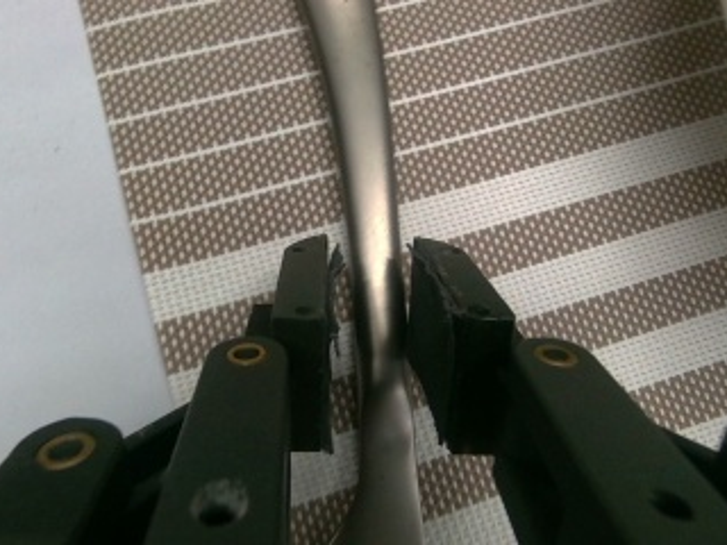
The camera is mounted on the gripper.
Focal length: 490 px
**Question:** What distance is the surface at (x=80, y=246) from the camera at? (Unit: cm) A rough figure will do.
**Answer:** About 11 cm.

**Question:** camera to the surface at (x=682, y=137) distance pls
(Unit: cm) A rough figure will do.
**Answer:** About 13 cm.

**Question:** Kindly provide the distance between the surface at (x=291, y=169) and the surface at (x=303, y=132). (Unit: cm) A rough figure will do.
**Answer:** About 1 cm.

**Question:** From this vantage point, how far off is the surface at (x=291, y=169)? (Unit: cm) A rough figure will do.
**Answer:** About 12 cm.

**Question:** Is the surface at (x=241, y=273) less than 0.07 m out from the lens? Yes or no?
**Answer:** No.

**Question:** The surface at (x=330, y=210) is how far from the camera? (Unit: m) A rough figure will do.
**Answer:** About 0.11 m.

